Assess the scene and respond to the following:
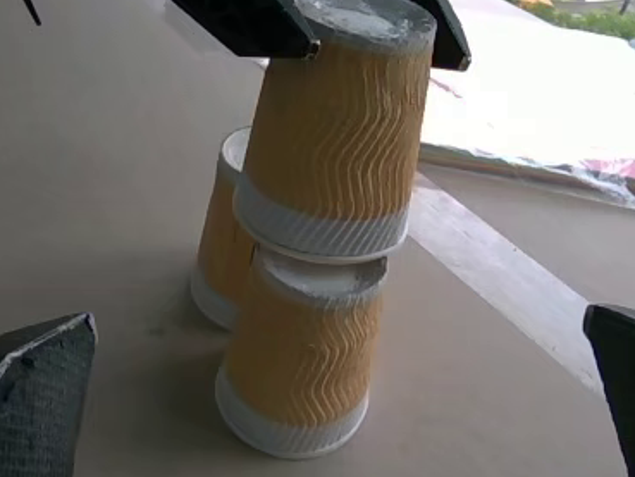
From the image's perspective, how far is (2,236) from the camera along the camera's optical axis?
1.197 ft

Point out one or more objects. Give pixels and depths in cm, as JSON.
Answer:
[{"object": "cups", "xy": [296, 350], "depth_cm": 26.9}]

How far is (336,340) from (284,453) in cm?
5.9

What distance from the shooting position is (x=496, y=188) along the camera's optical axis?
48.1cm

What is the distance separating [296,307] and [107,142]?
246 mm

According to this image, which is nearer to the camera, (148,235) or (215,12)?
(215,12)

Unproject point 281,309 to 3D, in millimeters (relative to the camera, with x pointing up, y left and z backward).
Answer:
(-28, 14, -263)

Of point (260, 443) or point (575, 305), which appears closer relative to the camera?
point (260, 443)

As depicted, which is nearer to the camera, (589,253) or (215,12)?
(215,12)

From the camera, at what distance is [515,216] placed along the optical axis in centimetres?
45.7

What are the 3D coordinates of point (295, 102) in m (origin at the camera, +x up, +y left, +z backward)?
(0.046, 0.008, -0.232)

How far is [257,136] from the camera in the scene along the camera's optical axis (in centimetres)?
25.1

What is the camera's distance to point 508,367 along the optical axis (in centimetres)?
35.0

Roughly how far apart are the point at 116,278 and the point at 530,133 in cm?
33.0

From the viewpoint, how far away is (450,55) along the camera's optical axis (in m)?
0.261

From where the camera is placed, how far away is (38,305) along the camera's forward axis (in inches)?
13.07

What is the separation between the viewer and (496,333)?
36.8 cm

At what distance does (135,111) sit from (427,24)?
297mm
